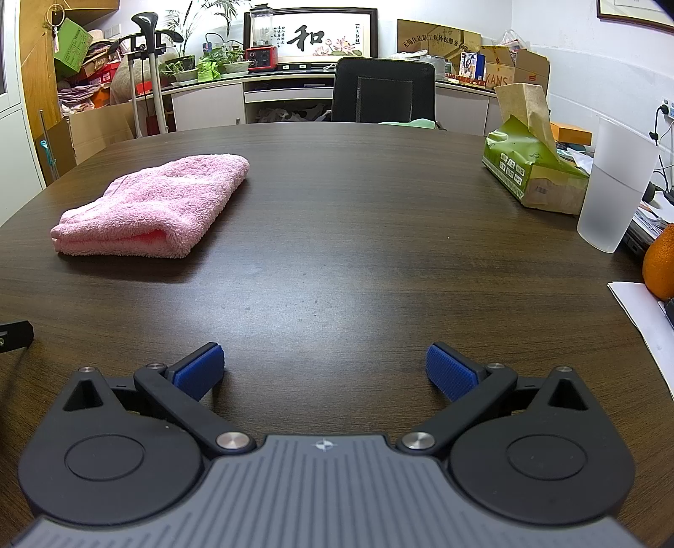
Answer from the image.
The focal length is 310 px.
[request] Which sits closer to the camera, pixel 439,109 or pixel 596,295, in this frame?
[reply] Pixel 596,295.
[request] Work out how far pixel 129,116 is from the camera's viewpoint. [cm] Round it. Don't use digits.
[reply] One hundred forty-four centimetres.
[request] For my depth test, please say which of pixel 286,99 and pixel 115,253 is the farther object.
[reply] Pixel 286,99.
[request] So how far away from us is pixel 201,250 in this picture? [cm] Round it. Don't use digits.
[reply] Twenty-three centimetres.
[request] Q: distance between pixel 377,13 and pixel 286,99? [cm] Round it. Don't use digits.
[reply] Ninety-eight centimetres.
